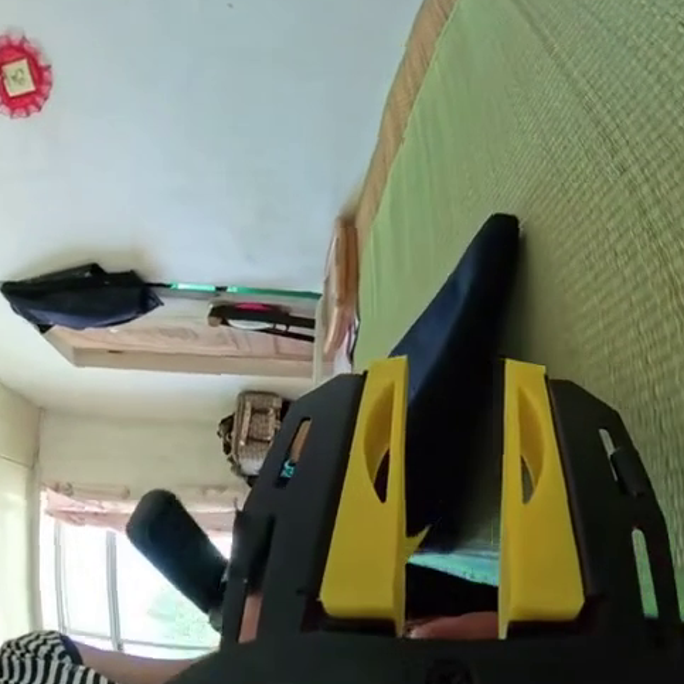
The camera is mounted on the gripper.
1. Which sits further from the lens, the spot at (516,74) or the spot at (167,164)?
The spot at (167,164).
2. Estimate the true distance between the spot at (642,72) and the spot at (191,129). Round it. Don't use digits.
Five feet.
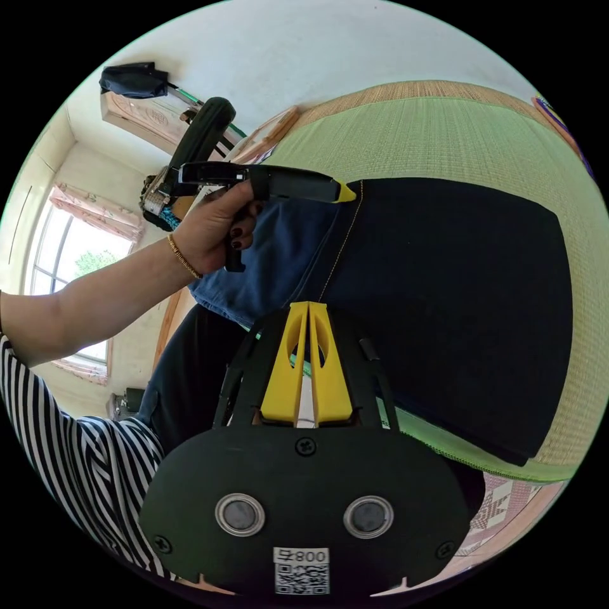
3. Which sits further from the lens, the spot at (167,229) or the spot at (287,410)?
The spot at (167,229).
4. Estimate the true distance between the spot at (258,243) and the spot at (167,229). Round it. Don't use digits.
Eleven feet.
